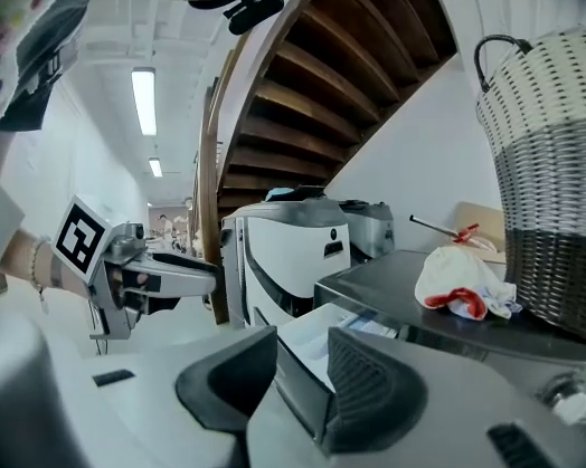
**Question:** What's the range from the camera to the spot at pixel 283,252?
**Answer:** 0.64 m

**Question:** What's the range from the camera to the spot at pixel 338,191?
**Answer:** 1.96 m

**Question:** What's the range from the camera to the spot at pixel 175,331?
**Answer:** 1.31 m

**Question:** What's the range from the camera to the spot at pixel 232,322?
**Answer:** 0.98 m

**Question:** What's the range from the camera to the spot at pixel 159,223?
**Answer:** 4.13 m

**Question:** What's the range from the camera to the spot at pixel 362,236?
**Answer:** 1.19 m

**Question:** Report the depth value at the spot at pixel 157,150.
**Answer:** 2.71 m

